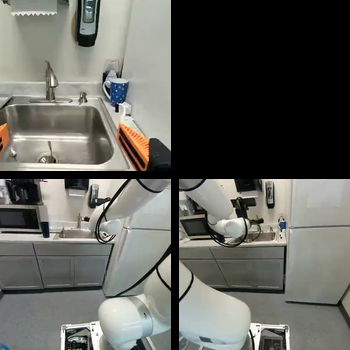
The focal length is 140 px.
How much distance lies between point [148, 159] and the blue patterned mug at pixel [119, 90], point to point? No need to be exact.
63 centimeters.
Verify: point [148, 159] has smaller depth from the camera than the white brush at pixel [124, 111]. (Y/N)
Y.
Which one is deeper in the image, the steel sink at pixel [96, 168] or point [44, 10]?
Point [44, 10].
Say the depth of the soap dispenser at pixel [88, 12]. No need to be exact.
71 centimeters.
